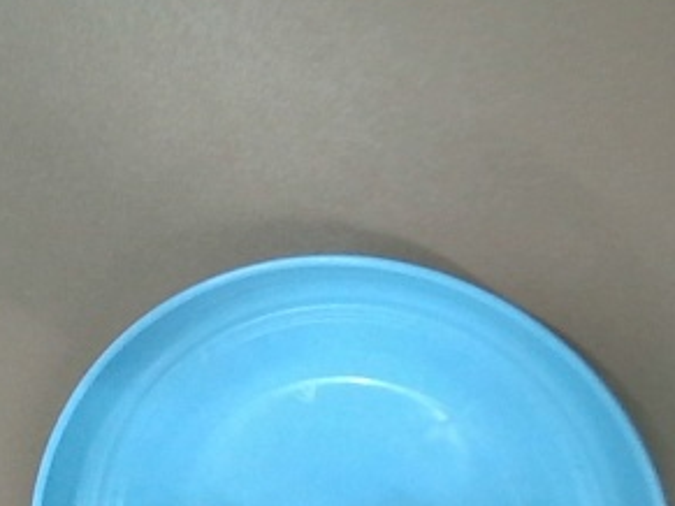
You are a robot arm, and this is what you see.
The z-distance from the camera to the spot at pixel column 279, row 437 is 288 millimeters.
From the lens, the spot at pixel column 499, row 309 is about 255 millimeters away.
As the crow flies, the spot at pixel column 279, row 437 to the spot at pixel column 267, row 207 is 74 millimeters.
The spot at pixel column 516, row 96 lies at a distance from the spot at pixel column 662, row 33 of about 46 millimeters.
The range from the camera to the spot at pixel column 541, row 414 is 267 millimeters.
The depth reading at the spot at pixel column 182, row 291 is 298 millimeters.
